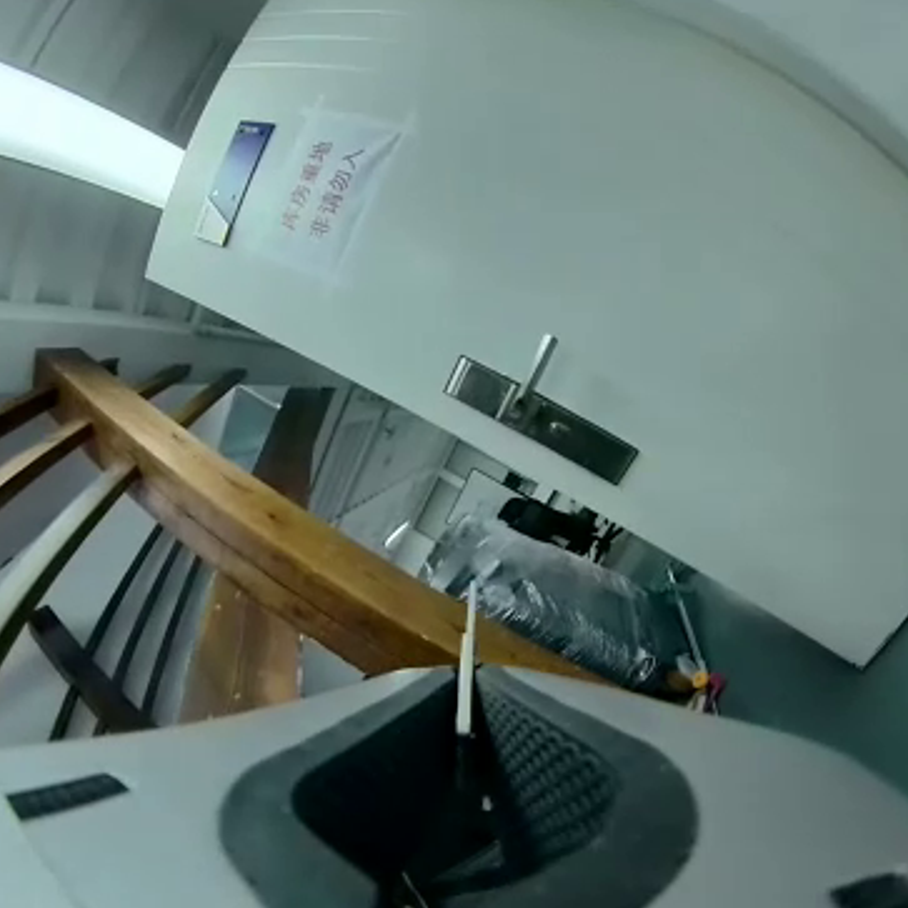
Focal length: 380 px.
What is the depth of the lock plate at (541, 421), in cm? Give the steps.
Real size: about 34.3 cm
Opposite edges: (456, 367), (632, 462)
Size in the image = sqrt((632 - 456)^2 + (462 - 367)^2) = 200 px
Distance = focal length * real size / size in the image = 380 * 34.3 / 200 = 65.2 cm
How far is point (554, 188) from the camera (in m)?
0.507
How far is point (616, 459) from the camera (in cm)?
61.4
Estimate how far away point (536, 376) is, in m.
0.548
